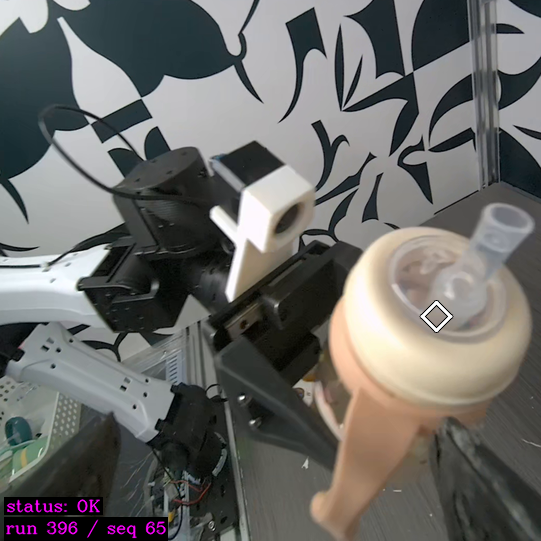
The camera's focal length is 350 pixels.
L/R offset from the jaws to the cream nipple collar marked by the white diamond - right 0.04 m
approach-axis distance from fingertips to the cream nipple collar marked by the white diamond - 0.02 m
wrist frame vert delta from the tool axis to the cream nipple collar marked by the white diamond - up 0.02 m
